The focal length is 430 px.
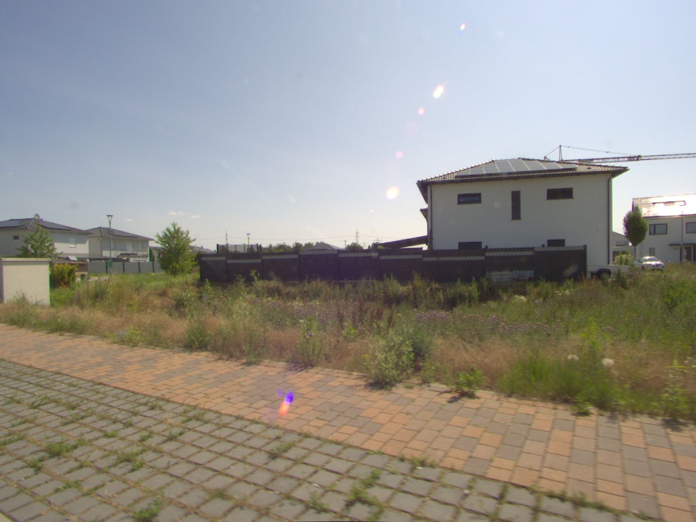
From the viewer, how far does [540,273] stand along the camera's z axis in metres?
23.1

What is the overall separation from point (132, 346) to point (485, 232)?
23.9 meters

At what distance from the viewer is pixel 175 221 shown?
3590 cm

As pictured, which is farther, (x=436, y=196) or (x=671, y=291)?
(x=436, y=196)

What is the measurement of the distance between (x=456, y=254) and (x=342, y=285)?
6662 mm

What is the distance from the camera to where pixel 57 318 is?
9.33 metres

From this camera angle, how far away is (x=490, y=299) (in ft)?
72.9

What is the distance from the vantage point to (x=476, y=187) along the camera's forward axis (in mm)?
27458

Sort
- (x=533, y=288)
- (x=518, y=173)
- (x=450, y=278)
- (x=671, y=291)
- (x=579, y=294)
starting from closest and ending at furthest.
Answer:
(x=671, y=291) < (x=579, y=294) < (x=533, y=288) < (x=450, y=278) < (x=518, y=173)

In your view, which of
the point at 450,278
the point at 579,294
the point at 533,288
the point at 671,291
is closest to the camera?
the point at 671,291

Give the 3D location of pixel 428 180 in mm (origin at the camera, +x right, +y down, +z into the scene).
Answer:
(5242, -5042, 28045)

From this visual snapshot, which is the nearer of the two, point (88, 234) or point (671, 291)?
point (671, 291)

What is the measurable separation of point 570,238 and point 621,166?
15.3 ft

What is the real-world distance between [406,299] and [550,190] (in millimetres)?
11863

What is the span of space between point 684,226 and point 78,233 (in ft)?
255

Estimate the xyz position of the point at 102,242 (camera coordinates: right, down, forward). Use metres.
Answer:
(-37.74, -2.71, 64.83)

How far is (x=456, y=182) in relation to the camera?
27.7m

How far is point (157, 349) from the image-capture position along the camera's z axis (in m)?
7.02

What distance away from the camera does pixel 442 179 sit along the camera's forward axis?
2790 cm

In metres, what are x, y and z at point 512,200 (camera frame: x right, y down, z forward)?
(10.25, -3.63, 26.98)

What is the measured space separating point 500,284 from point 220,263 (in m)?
17.3

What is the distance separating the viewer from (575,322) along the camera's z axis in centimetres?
1518

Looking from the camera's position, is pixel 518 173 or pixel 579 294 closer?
pixel 579 294
